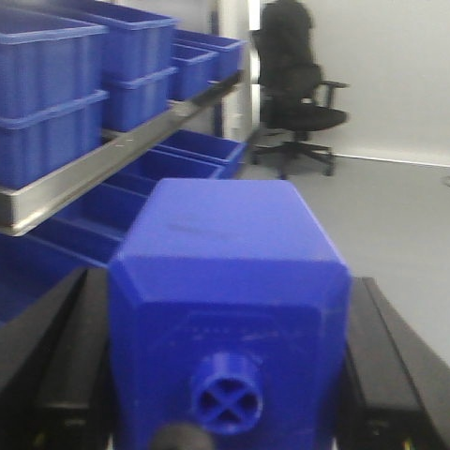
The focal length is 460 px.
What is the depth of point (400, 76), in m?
3.873
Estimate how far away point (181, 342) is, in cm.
7.9
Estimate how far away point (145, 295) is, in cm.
7.7
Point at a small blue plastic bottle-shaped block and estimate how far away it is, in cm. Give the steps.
Location: (227, 247)
Opposite edges: (109, 314), (348, 314)
Apparent size = 348 - 109 = 239 px
Real size ≈ 4.3 cm
Distance from the camera = focal length × real size / apparent size = 460 × 4.3 / 239 = 8.3 cm
